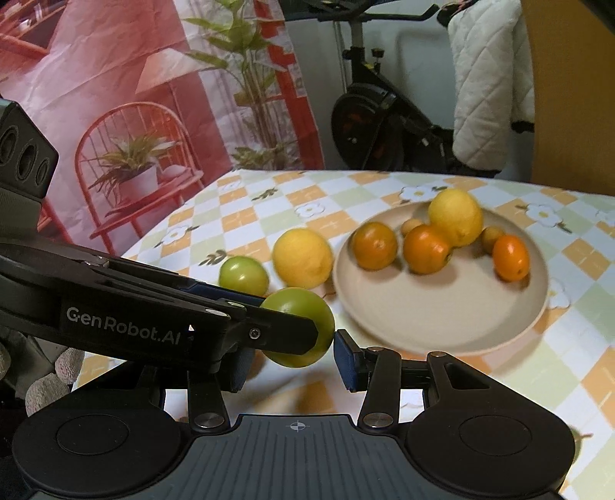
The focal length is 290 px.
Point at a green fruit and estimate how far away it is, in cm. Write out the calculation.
Position in the image: (244, 275)
Endpoints: (220, 270), (268, 279)
Span in pixels = √((268 − 220)² + (279 − 270)²) = 49 px
Actual span ≈ 4.7 cm
Distance = focal length × actual span ÷ span in pixels = 290 × 4.7 ÷ 49 = 27.8 cm
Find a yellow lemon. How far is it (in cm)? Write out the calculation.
Position in the image: (302, 255)
Endpoints: (272, 254), (333, 262)
Span in pixels = √((333 − 272)² + (262 − 254)²) = 62 px
Actual span ≈ 5.5 cm
Distance = focal length × actual span ÷ span in pixels = 290 × 5.5 ÷ 62 = 25.7 cm
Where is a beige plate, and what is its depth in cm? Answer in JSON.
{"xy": [460, 311], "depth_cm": 20.1}
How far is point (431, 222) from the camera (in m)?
0.248
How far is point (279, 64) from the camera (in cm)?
87.6
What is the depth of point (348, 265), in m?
0.263
